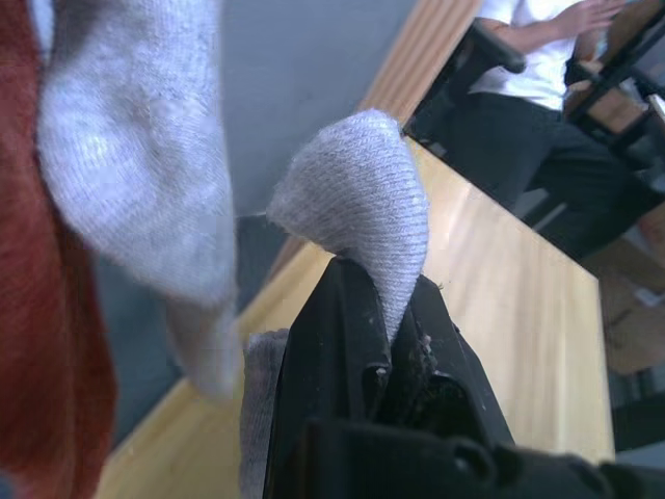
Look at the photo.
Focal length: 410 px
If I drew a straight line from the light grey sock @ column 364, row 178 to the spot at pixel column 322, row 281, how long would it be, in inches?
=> 0.8 inches.
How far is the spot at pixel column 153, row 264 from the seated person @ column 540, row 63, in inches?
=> 45.3 inches.
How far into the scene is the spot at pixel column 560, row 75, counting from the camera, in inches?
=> 39.7 inches.
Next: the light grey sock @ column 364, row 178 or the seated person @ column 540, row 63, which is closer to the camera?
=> The light grey sock.
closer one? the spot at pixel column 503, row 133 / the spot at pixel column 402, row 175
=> The spot at pixel column 402, row 175.
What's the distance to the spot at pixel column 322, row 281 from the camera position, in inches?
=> 3.1 inches.
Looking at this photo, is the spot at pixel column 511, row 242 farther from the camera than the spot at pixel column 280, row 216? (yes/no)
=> Yes.
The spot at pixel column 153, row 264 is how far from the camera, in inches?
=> 3.0 inches.
